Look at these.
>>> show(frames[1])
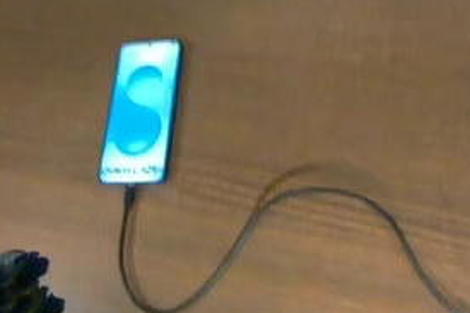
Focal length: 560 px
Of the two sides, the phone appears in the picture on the left.
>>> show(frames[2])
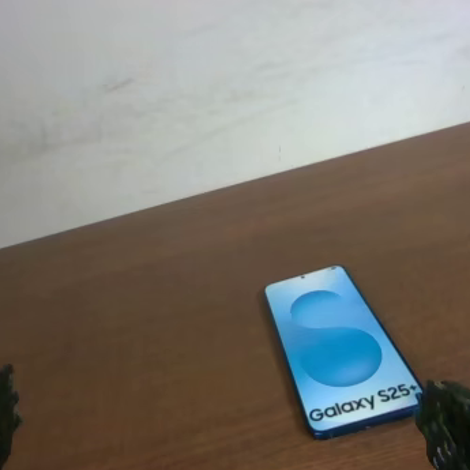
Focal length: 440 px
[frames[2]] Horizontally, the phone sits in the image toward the right.
